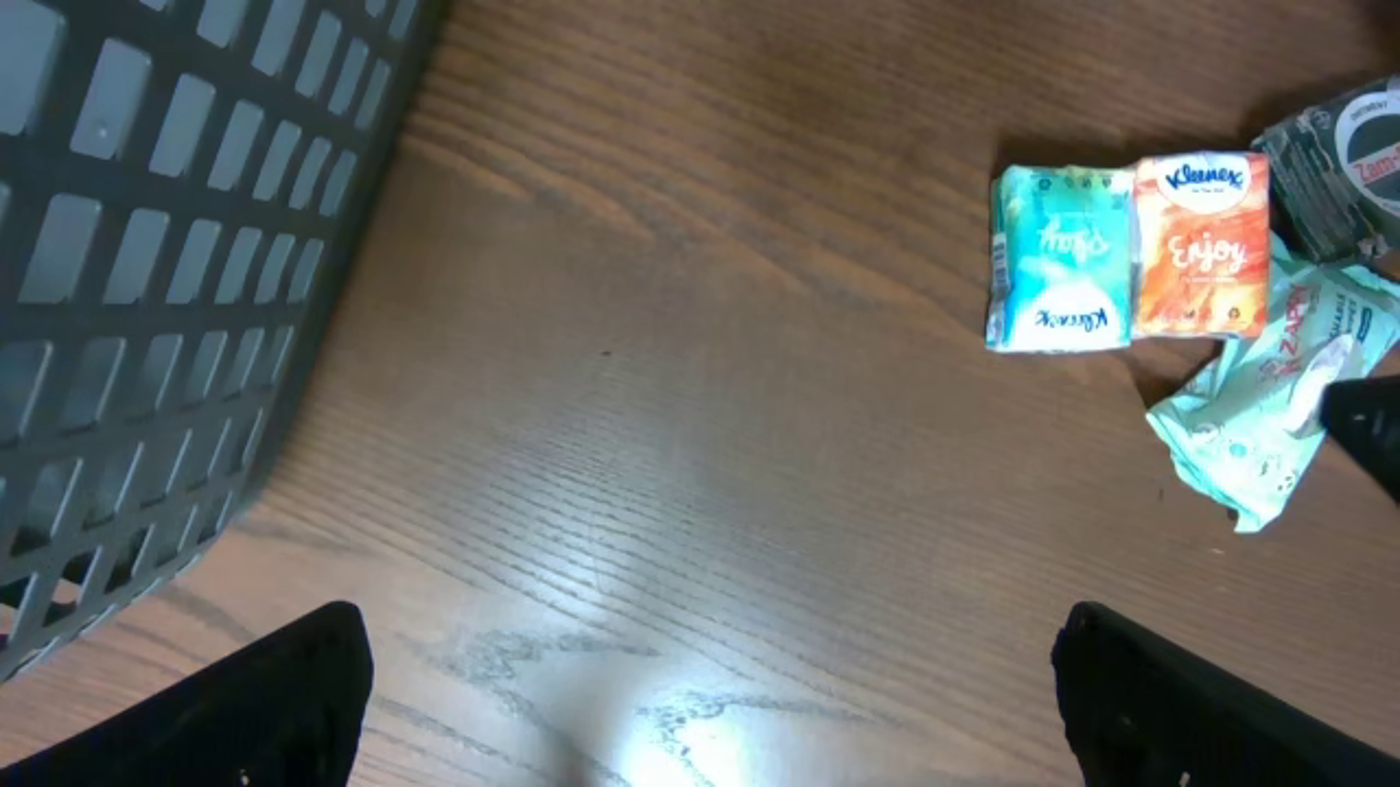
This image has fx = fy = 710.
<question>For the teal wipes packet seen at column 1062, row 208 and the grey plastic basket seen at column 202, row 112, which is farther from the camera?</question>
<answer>teal wipes packet</answer>
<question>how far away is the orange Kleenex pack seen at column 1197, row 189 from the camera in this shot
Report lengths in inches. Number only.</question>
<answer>11.0</answer>
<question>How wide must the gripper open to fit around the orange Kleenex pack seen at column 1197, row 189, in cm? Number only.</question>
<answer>5.2</answer>
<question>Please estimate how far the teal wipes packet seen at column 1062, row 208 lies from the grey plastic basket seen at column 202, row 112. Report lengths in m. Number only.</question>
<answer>0.290</answer>
